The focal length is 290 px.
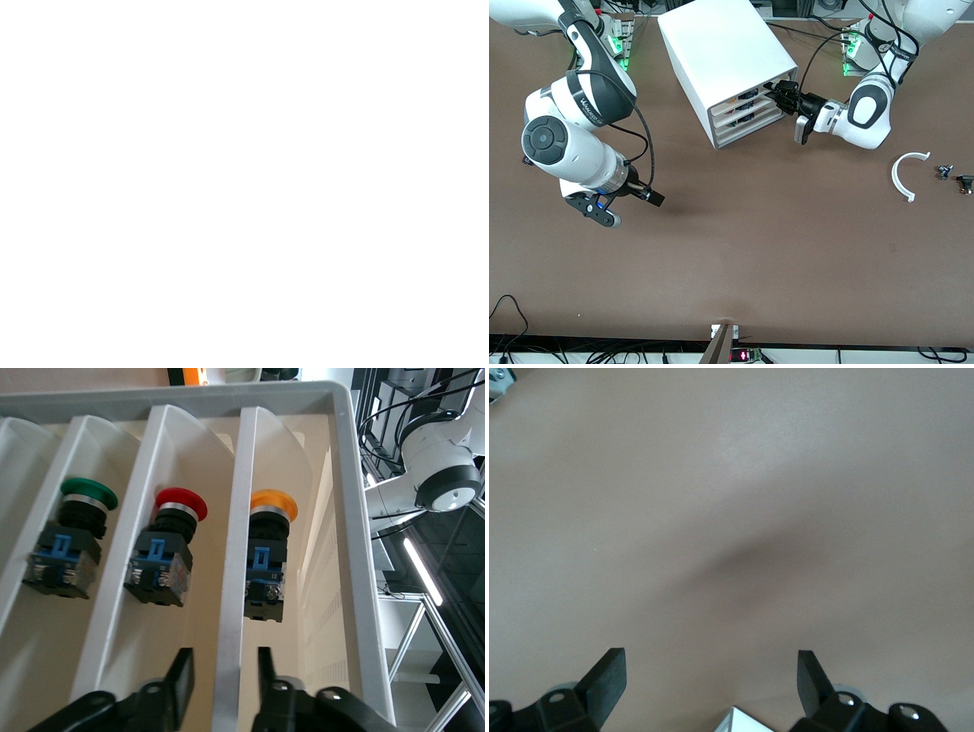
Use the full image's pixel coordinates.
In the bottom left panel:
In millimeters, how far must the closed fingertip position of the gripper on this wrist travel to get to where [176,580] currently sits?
56

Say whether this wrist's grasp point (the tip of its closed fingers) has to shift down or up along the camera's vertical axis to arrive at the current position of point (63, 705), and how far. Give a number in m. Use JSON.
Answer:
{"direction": "down", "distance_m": 0.035}

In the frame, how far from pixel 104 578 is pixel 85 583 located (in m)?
0.04

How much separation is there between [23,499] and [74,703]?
0.18 metres

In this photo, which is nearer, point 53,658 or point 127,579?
point 127,579

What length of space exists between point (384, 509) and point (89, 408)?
489 millimetres

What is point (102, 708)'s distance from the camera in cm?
10.4

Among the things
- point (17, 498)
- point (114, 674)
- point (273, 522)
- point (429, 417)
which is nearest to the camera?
point (114, 674)

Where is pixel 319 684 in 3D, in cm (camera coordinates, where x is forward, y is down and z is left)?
(23.1, 10.3, -5.9)

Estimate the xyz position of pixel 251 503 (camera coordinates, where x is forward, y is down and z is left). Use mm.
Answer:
(191, -32, -5)

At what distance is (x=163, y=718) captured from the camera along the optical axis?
0.09m

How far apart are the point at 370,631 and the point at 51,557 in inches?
7.05

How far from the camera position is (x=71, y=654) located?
0.20 metres

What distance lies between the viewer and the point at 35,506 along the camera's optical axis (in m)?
0.19

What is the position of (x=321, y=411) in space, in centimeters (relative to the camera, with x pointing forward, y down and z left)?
(21.1, -10.3, -5.6)

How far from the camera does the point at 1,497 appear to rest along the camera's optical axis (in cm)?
21.9

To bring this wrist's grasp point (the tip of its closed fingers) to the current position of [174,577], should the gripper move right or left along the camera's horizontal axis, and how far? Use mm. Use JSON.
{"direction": "left", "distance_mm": 31}

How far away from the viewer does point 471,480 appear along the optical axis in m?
0.43

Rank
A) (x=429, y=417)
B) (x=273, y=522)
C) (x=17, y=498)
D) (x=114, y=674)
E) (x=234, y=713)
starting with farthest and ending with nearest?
(x=429, y=417) > (x=17, y=498) > (x=273, y=522) > (x=114, y=674) > (x=234, y=713)

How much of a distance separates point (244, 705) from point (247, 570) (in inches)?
6.22

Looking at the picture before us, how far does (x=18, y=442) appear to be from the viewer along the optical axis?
232 mm

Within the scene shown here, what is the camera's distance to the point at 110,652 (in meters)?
0.15

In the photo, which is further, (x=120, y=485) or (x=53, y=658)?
(x=120, y=485)

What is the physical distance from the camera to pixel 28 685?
170mm

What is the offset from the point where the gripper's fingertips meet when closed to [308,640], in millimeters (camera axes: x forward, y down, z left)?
(154, 33, -80)

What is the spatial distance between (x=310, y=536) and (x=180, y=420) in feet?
0.54
